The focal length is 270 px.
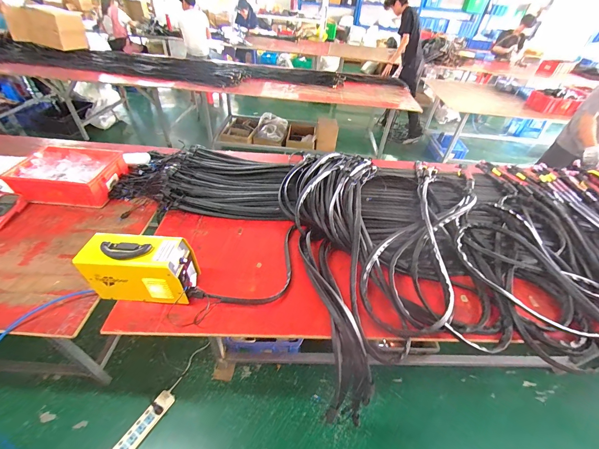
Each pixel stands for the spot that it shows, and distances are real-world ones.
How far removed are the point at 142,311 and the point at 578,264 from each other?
1.722 metres

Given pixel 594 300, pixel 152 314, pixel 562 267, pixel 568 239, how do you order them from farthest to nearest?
pixel 568 239 → pixel 562 267 → pixel 594 300 → pixel 152 314

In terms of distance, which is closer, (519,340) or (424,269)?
(519,340)

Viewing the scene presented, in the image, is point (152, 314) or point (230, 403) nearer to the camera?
point (152, 314)

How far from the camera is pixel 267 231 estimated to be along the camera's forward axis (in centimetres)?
122.3

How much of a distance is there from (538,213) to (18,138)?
2833 mm

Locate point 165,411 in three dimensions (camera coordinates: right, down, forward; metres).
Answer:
(-0.635, 0.884, 1.280)

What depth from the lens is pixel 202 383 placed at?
141.1 centimetres

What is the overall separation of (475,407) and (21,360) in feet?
7.750

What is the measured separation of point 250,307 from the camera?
3.099 feet

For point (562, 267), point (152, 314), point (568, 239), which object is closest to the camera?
point (152, 314)

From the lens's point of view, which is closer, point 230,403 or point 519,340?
point 519,340

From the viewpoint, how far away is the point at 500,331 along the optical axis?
0.931 metres

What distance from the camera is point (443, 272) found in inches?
41.76

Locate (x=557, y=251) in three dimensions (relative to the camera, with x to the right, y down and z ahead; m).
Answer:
(1.132, 0.120, 1.186)

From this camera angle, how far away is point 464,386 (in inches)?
59.99

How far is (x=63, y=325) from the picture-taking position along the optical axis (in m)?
0.835

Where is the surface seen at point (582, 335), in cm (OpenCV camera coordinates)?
(94.8, 37.2, 90.7)

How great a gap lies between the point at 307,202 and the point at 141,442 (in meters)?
1.310

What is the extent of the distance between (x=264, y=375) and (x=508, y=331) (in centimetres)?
113.9

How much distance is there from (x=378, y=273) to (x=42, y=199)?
4.763ft

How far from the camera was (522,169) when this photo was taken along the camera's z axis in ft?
5.529

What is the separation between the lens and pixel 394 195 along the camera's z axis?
142.5cm
